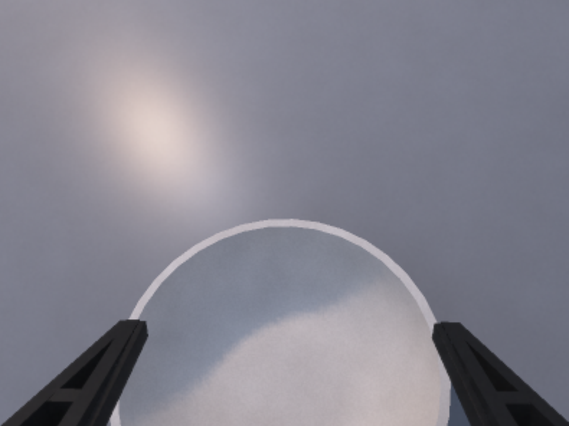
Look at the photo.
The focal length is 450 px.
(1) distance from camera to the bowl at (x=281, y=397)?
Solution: 6.3 in
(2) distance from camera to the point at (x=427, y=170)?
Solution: 8.1 in
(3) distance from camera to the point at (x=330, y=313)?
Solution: 6.8 in
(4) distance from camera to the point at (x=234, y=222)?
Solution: 8.0 in
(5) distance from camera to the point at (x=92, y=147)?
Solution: 9.2 in
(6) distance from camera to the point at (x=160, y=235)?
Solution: 8.0 in
